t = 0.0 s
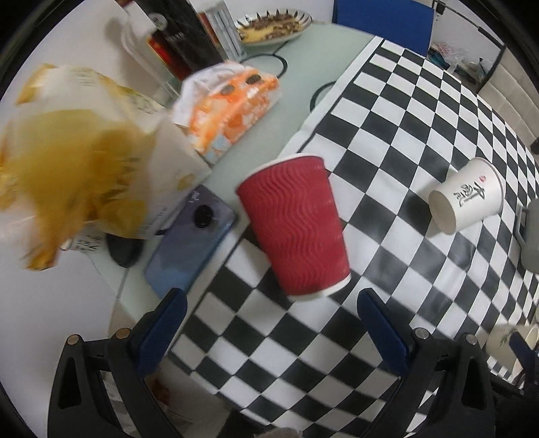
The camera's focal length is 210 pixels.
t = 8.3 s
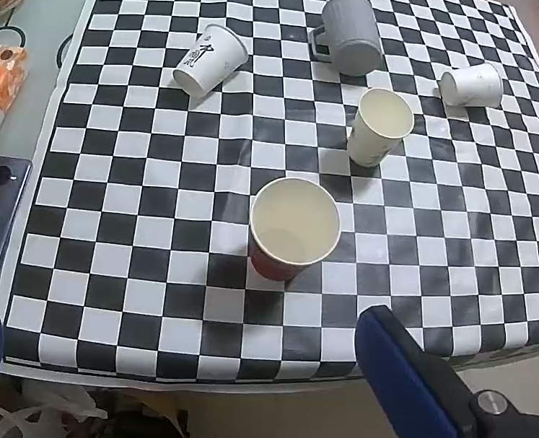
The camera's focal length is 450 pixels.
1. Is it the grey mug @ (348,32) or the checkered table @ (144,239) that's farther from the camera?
The grey mug
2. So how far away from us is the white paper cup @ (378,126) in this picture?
50.1cm
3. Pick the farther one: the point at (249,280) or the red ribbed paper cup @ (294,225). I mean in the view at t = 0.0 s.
The point at (249,280)
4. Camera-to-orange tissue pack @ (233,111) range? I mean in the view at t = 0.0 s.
21.0cm
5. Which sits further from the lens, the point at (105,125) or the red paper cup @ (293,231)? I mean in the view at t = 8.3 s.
The point at (105,125)
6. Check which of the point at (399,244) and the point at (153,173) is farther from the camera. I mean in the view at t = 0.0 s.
The point at (399,244)
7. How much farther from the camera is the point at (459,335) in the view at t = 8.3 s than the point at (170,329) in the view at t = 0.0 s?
40.6cm
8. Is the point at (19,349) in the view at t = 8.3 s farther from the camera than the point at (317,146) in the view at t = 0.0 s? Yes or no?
Yes
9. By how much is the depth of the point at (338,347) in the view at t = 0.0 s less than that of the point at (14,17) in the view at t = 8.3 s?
40.0cm
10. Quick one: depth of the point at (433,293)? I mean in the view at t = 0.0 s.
18.4cm
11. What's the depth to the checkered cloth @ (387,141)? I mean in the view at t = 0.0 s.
21.8cm
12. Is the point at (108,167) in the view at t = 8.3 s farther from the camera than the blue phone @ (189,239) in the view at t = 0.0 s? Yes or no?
Yes
